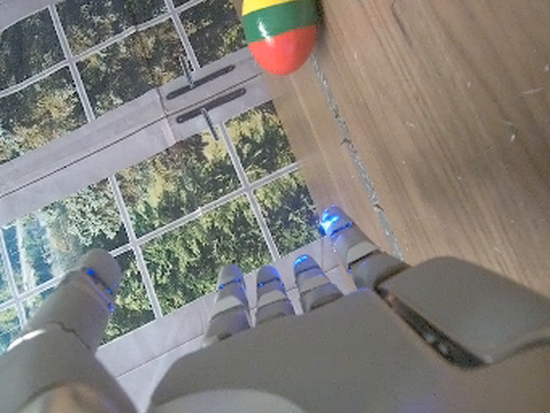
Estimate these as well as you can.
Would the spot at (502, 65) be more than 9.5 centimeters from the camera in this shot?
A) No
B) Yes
B
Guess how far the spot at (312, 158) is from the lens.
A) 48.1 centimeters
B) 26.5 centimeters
A
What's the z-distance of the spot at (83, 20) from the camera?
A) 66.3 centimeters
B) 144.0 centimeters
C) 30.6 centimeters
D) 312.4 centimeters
A
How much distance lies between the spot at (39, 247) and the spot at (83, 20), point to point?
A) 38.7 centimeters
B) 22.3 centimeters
A
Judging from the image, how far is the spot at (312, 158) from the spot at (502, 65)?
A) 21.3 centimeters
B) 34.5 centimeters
B
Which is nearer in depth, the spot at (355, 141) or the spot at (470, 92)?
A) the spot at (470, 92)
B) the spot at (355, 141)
A
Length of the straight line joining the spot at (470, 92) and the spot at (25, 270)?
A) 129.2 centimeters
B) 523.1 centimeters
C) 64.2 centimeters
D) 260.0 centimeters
C
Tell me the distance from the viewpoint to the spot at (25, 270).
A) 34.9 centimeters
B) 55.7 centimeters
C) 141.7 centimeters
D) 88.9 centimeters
B
